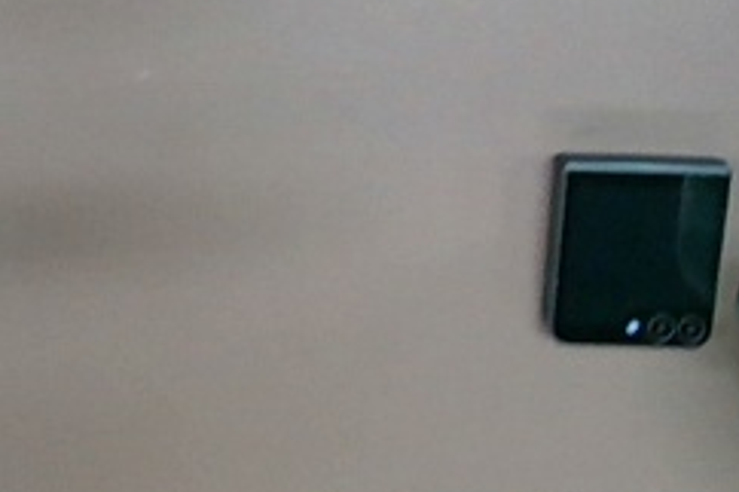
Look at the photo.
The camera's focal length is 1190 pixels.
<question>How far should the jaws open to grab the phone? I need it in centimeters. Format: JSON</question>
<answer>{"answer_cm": 7.2}</answer>
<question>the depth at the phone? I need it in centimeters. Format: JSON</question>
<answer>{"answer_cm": 50.4}</answer>
